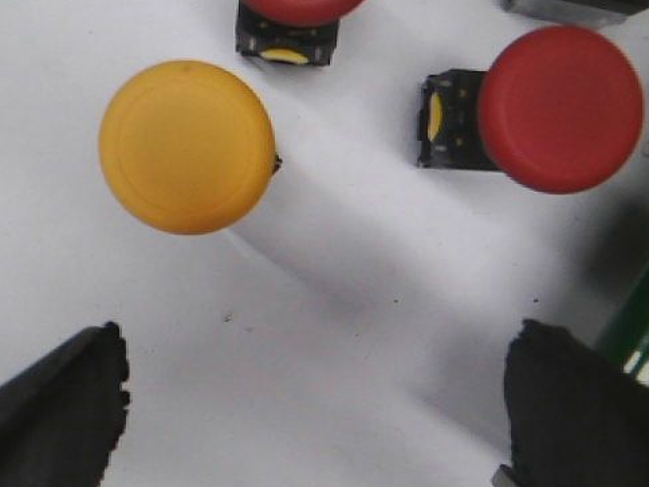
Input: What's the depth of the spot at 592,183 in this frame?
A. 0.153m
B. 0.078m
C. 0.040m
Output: A.
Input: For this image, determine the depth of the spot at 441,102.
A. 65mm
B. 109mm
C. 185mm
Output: C.
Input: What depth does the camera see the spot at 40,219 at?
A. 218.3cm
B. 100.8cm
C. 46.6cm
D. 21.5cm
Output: D.
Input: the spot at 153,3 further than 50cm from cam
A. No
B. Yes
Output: A.
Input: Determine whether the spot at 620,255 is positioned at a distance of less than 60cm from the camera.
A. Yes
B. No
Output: A.
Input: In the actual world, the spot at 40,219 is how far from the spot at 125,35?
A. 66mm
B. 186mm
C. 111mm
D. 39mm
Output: A.
